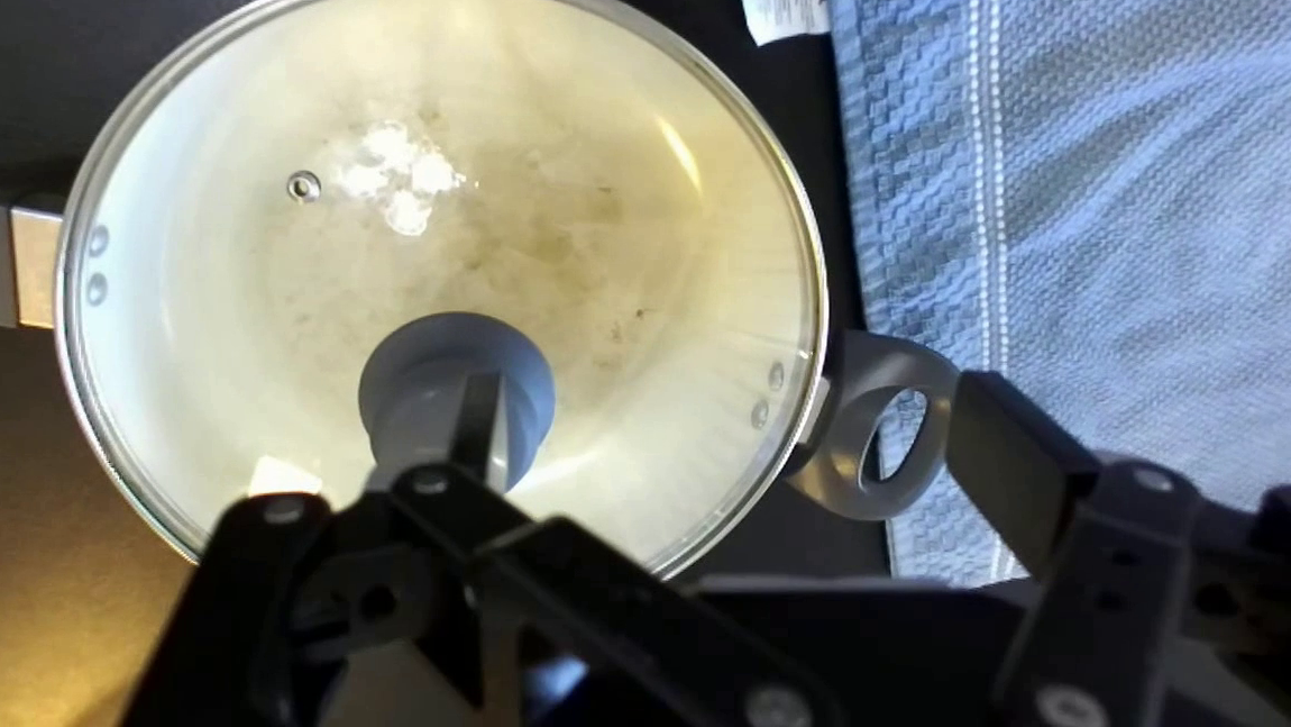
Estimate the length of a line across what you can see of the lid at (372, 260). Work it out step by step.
True size ≈ 25.5 cm
Edges: (63, 249), (822, 278)
Size in the image = √((822 − 63)² + (278 − 249)²) = 760 px
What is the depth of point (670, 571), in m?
0.34
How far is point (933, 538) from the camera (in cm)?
44.2
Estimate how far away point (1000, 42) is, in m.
0.33
